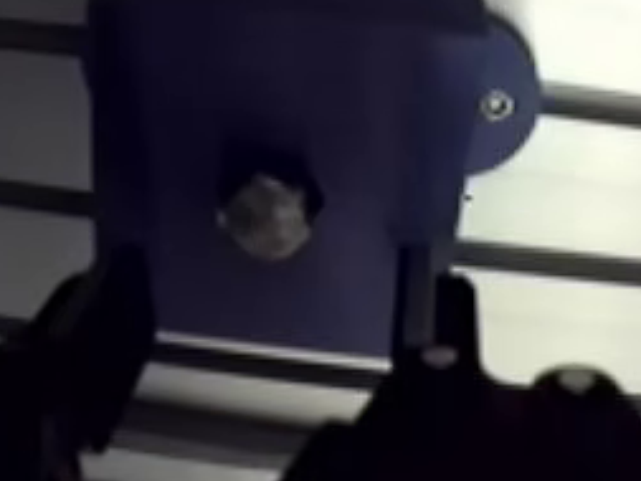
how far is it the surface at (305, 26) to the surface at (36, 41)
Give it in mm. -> The segment joining the surface at (305, 26) and the surface at (36, 41) has a length of 116 mm.
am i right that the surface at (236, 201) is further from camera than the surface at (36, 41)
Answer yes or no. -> no
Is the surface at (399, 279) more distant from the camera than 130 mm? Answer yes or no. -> yes
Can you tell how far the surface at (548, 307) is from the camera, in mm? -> The surface at (548, 307) has a depth from the camera of 281 mm.
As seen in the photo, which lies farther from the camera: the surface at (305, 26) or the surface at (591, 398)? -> Given the surface at (305, 26) and the surface at (591, 398), the farther one from the lens is the surface at (305, 26).
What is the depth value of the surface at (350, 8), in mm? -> From the lens, the surface at (350, 8) is about 178 mm away.
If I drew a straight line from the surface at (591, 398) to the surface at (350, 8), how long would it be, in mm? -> The direct distance between the surface at (591, 398) and the surface at (350, 8) works out to 92 mm.
